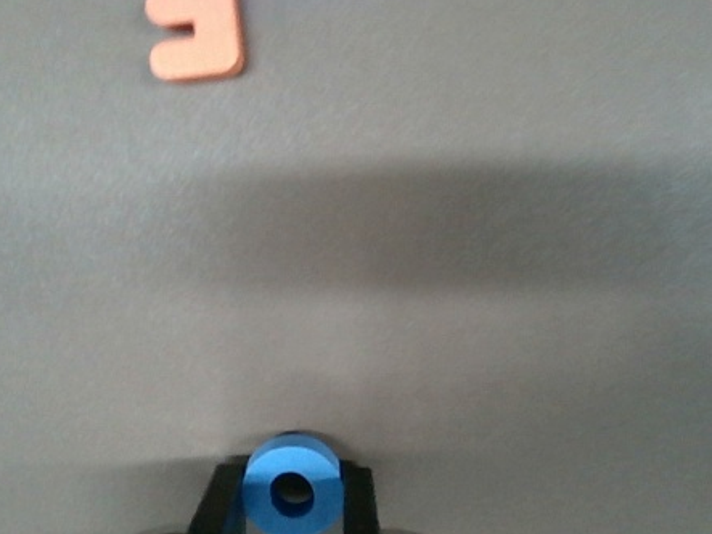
Tell me the distance from the viewpoint to point x=376, y=402. Use millimetres.
It's 161 mm away.
How far off is point x=410, y=361 from whoever took this picture? Use millimetres.
About 160 mm from the camera.
What's the camera depth reading for point x=595, y=160? Use millimetres.
Somewhere near 155 mm.
How much is the distance from point x=410, y=361 to point x=36, y=26? Use millimetres.
Around 125 mm, point to point.
Tell me the distance from the viewpoint to point x=36, y=26. Use millimetres.
About 151 mm.
